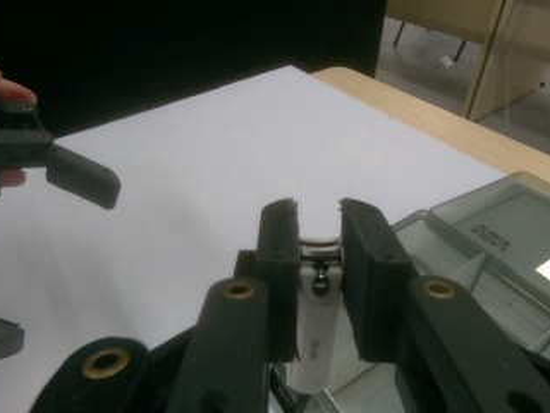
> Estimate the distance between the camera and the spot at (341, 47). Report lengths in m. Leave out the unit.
1.23
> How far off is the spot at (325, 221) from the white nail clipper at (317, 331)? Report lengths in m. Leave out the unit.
0.21
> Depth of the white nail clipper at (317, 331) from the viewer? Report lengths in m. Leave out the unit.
0.09
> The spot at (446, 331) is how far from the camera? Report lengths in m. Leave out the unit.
0.06
